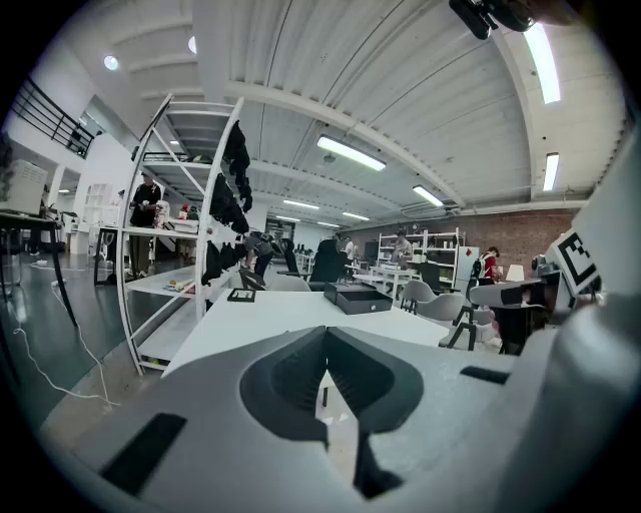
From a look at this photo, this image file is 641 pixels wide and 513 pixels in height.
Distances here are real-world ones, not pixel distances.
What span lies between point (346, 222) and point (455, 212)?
3461mm

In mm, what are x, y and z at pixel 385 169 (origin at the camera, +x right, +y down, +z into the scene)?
(1305, -1747, 2768)

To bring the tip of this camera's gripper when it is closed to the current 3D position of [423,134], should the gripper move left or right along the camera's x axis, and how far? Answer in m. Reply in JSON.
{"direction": "right", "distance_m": 1.457}

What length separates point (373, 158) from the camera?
2015mm

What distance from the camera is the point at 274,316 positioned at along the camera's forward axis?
48.7 centimetres

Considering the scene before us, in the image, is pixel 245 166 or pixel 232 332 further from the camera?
pixel 245 166

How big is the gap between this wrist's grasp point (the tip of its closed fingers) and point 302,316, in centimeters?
44.9

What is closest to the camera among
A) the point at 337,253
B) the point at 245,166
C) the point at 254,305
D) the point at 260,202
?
the point at 254,305

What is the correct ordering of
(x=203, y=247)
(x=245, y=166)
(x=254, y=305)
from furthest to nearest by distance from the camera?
1. (x=245, y=166)
2. (x=203, y=247)
3. (x=254, y=305)

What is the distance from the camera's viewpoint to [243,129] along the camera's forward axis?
188.0cm

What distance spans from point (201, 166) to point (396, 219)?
521.3cm

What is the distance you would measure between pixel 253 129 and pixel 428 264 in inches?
141.23

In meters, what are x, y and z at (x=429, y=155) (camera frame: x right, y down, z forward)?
(1.840, -1.690, 2.003)

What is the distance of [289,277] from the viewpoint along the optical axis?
1.114 metres

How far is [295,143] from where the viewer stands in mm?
2296

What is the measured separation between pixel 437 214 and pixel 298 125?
176.02 inches

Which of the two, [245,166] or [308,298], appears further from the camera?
[245,166]

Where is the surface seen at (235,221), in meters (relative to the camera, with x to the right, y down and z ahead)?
(-0.946, -0.350, 1.506)

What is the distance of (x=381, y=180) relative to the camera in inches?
128.41

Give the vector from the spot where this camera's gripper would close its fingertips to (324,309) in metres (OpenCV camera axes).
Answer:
(-0.001, 0.177, 0.497)

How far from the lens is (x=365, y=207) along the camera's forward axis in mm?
4950

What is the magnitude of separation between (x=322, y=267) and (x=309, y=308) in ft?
3.362

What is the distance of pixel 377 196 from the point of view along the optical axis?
13.649ft

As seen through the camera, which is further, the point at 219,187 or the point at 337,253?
the point at 337,253

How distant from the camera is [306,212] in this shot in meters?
4.798

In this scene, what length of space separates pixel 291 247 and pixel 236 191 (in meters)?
0.975

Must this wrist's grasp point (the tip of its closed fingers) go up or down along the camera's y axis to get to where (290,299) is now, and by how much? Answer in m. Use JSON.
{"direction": "down", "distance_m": 0.159}
